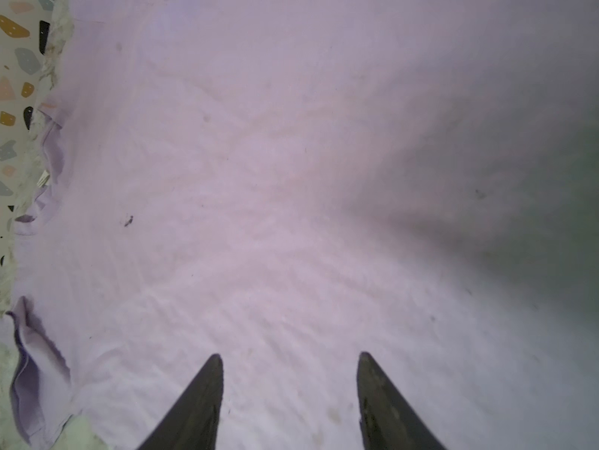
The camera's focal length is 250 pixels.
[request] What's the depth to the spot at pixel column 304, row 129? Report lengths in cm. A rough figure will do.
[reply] 19 cm.
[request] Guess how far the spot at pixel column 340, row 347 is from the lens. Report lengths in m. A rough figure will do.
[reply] 0.17 m.
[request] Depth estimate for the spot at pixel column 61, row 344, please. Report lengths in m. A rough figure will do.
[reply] 0.32 m.
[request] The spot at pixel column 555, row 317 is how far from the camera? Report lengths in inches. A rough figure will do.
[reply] 5 in.
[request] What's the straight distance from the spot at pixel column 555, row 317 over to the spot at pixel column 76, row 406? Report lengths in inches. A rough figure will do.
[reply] 18 in.
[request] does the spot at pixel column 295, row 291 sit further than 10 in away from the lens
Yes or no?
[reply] No.
